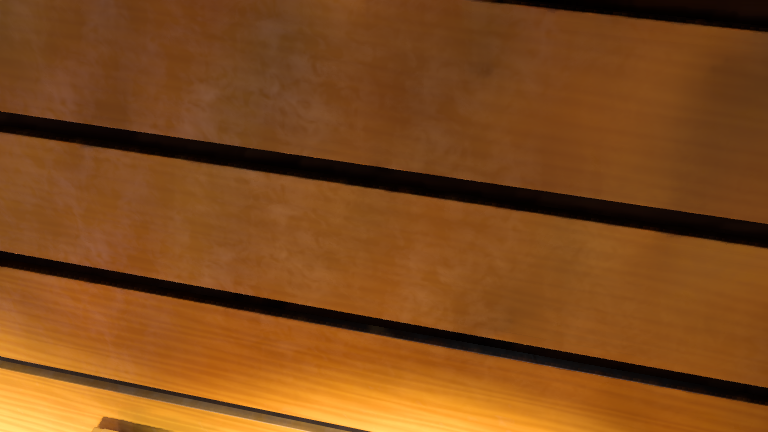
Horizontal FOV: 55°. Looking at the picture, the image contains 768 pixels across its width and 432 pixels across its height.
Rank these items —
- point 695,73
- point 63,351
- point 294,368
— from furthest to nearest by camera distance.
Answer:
point 63,351 > point 294,368 > point 695,73

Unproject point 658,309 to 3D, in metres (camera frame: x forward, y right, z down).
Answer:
(1.032, 0.386, 0.131)

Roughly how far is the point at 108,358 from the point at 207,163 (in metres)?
0.522

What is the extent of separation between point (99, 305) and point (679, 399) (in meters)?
0.969

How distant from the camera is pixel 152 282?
1250 millimetres

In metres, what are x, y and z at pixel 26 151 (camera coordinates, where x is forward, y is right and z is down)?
(1.118, -0.544, -0.098)

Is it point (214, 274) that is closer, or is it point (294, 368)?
point (214, 274)

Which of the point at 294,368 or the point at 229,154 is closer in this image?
the point at 229,154

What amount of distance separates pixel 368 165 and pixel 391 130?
3.19 inches

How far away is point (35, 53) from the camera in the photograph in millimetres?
1014

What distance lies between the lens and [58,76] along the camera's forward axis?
102.7 cm

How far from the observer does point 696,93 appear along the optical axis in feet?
2.785

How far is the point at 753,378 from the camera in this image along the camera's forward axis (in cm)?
106.5

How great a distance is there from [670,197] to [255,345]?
71.0cm

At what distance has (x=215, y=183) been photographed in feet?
3.526

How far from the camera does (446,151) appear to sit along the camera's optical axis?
3.157ft

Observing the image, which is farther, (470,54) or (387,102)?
(387,102)

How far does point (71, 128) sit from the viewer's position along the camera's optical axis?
43.31 inches

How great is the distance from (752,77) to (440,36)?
355 millimetres

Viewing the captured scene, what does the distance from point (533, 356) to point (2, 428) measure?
45.64 inches

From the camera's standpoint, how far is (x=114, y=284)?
1.253 meters

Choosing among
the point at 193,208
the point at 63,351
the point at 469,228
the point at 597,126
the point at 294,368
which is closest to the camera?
the point at 597,126

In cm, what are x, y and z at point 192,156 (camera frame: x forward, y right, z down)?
(107.1, -27.9, -8.7)
